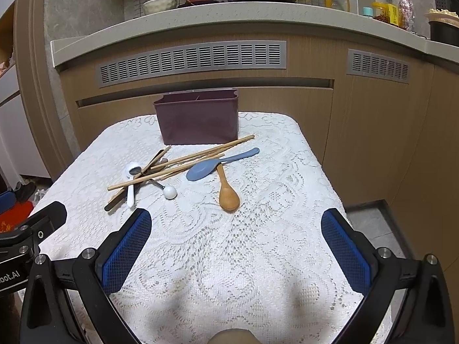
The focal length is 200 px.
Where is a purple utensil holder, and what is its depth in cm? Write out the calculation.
Location: (189, 116)
Opposite edges: (157, 119), (238, 115)
Span in the image = sqrt((238 - 157)**2 + (119 - 115)**2) = 81 px
Real span ~ 18.1 cm
Depth = focal length * real span / span in the image = 200 * 18.1 / 81 = 44.7 cm
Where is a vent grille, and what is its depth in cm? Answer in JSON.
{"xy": [234, 54], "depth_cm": 50.3}
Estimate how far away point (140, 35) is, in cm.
46.7
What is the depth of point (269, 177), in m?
0.34
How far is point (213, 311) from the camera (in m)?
0.15
